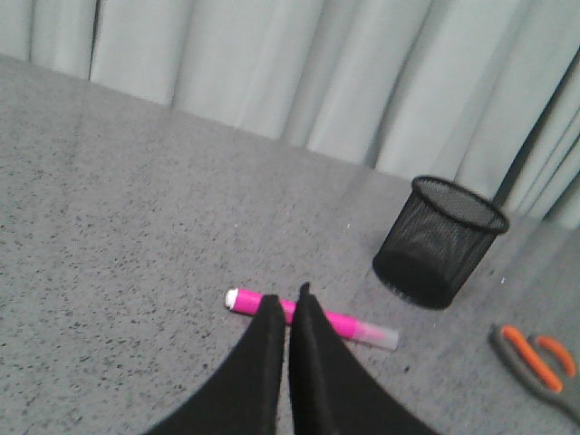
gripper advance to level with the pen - 0.172 m
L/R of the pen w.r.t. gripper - left
